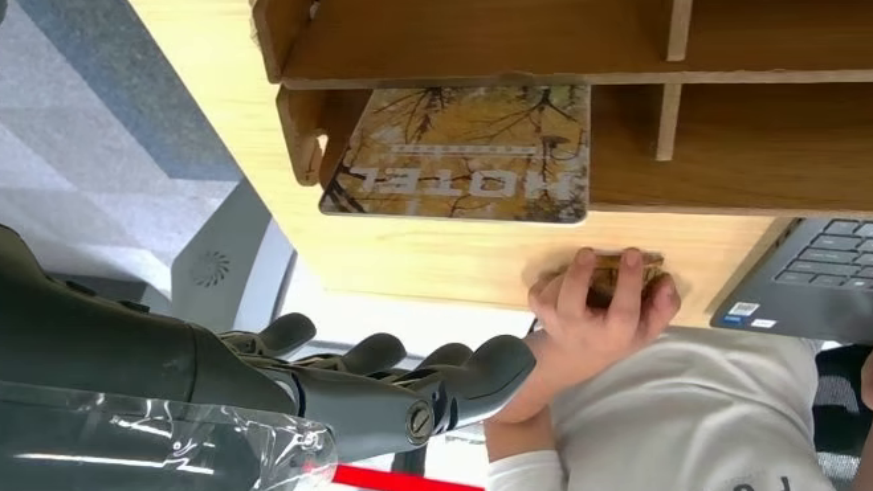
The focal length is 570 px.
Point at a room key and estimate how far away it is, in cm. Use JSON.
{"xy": [462, 152], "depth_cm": 12.9}
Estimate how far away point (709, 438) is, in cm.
68.9
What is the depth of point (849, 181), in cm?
13.8
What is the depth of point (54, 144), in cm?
216.7
